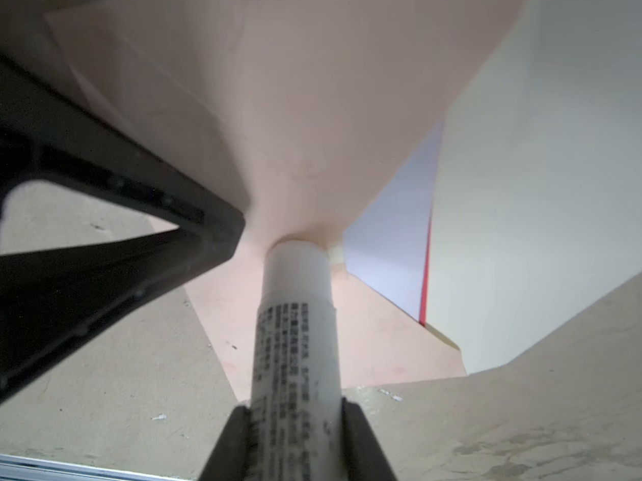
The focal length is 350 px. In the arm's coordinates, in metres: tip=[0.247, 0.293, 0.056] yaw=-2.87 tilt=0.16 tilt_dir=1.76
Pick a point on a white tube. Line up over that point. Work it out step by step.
White tube: pixel (297, 312)
Where the gripper would land: (294, 299)
Error right in the picture ≈ 0.001 m
Error up in the picture ≈ 0.026 m (measured parallel to the ground, though from here the point appears below the landing spot)
Picture right, in the arm's axes = (cos(yaw), sin(yaw)) = (cos(-2.87), sin(-2.87)) = (-0.963, -0.268)
Picture up, in the arm's axes = (-sin(yaw), cos(yaw)) = (0.268, -0.963)
Move = error right × picture right + error up × picture up = 0.001 × (-0.963, -0.268) + 0.026 × (0.268, -0.963) = (0.006, -0.025) m
Target = tip + move = (0.247, 0.293) + (0.006, -0.025) = (0.253, 0.268) m
Length of the move = √(0.006² + (-0.025)²) = 0.026 m
Lined up before the move (within 0.02 m)? 0.026 ≥ 0.02, so no
